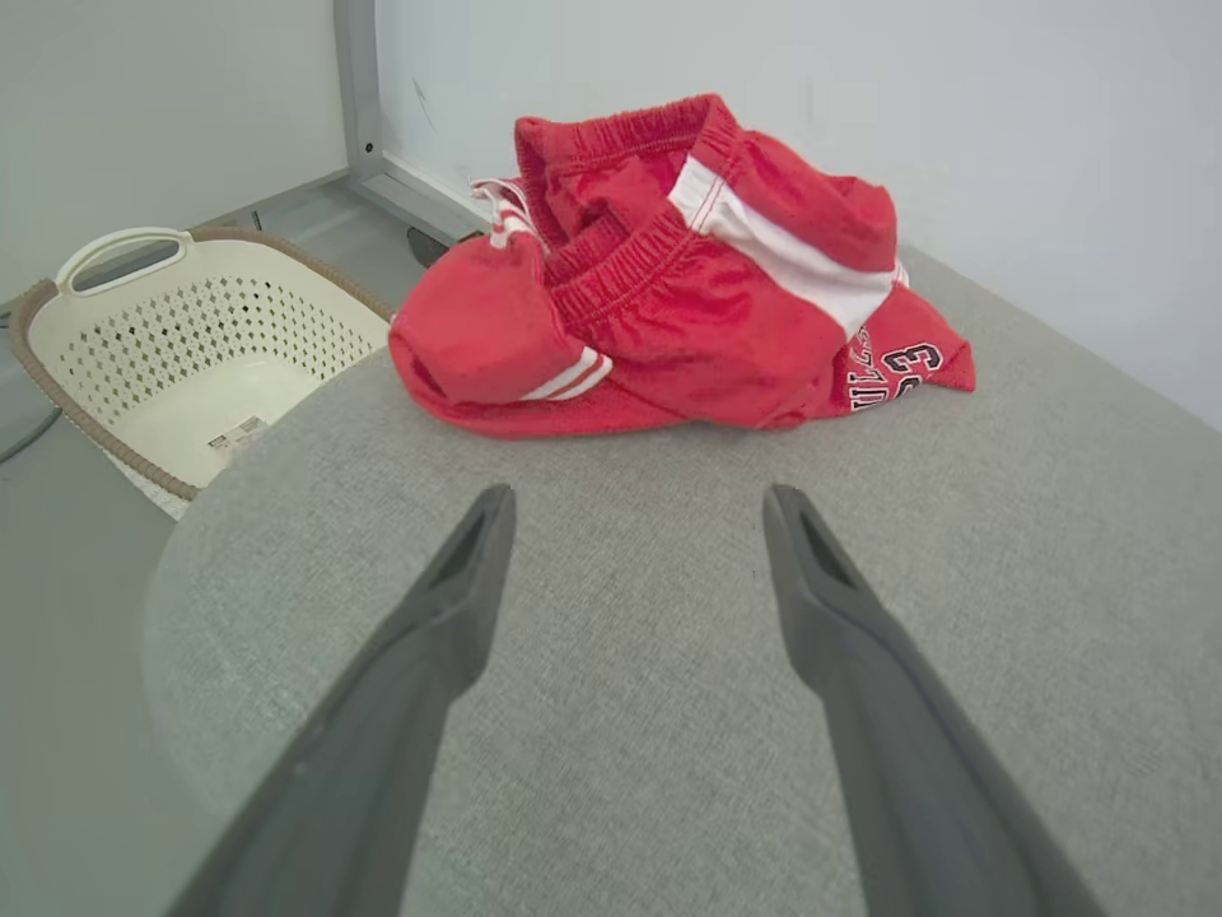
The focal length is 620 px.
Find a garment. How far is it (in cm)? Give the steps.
Location: (685, 294)
Edges: (672, 102), (684, 422)
Span in pixels = √((684 − 672)² + (422 − 102)²) = 320 px
Actual span ≈ 11.2 cm
Depth = focal length × actual span ÷ span in pixels = 620 × 11.2 ÷ 320 = 21.7 cm
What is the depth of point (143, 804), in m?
0.413
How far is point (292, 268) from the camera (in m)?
0.558
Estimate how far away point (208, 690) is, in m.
0.202
